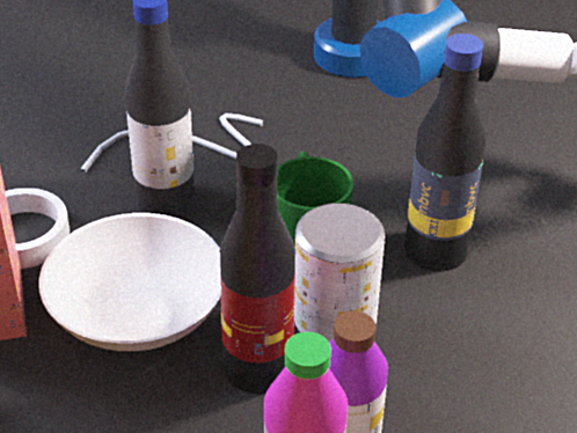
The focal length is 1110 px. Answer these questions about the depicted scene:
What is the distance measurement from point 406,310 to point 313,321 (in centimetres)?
10.1

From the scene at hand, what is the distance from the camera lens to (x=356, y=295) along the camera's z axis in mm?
931

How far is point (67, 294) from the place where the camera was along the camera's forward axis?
0.994m

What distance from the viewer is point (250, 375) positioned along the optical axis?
91.8cm

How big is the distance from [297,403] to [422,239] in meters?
0.336

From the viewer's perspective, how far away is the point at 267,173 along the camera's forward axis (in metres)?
0.798

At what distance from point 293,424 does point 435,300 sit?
31.6 cm

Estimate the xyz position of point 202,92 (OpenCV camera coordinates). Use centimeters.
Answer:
(-9.9, -14.3, 127.1)

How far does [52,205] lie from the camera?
1.085 meters

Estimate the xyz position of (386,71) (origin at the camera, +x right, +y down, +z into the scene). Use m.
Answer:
(0.088, -0.131, 1.007)

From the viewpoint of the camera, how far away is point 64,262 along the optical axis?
1.005m

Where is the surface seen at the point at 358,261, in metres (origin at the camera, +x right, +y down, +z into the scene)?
(0.057, 0.036, 0.905)

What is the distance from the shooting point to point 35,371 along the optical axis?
947mm

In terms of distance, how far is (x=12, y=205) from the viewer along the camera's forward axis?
1.098m

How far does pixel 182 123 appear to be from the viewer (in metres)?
1.039
